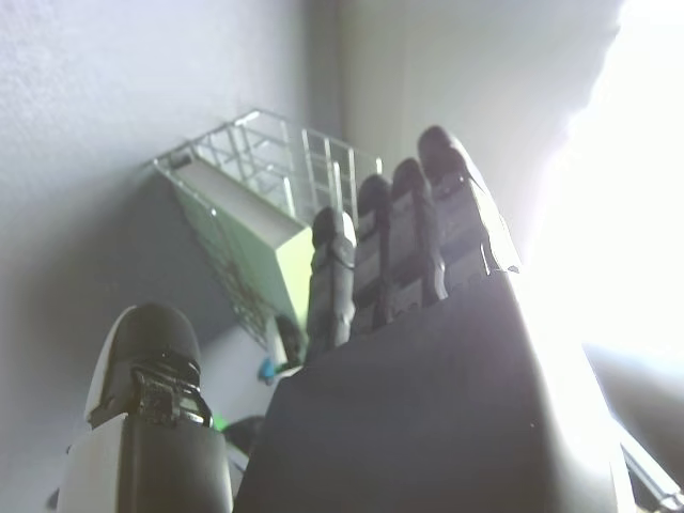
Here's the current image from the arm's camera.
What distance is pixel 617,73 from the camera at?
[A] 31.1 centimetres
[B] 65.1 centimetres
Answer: [A]
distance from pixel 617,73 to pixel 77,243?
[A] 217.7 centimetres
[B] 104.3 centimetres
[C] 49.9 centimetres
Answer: [C]
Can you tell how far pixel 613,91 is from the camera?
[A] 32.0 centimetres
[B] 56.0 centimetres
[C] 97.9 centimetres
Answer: [A]
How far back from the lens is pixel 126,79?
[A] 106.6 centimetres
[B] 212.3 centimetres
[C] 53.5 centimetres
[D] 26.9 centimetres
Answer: [D]
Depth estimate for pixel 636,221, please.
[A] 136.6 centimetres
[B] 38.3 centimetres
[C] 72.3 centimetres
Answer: [B]
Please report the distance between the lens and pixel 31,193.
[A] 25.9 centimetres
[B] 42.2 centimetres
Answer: [A]
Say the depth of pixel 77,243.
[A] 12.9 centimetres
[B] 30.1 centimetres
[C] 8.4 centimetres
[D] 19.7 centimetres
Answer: [B]
